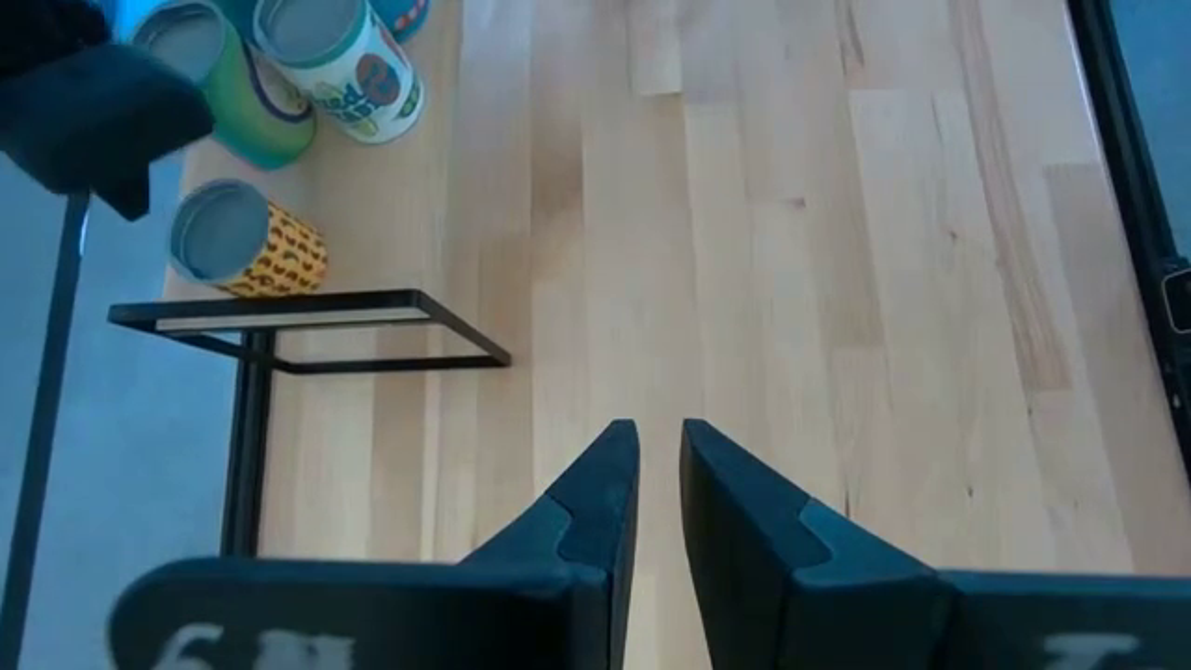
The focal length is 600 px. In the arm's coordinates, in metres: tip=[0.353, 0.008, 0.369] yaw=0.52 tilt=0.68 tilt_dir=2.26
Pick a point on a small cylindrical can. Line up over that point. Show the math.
Small cylindrical can: at (246, 250)
Going straight down, the gripper lands at: (683, 521)
Gap right in the image ≈ -0.239 m
Gap up in the image ≈ 0.142 m
Image right, in the arm's axes = (cos(yaw), sin(yaw)) = (cos(0.52), sin(0.52)) = (0.868, 0.497)
Image up, in the arm's axes = (-sin(yaw), cos(yaw)) = (-0.497, 0.868)
Move = gap right × image right + gap up × image up = -0.239 × (0.868, 0.497) + 0.142 × (-0.497, 0.868) = (-0.278, 0.004) m
New position = tip + move = (0.353, 0.008) + (-0.278, 0.004) = (0.075, 0.012) m
Distance to move = √((-0.278)² + 0.004²) = 0.278 m
Already lined up (within 0.02 m)? 0.278 ≥ 0.02, so no
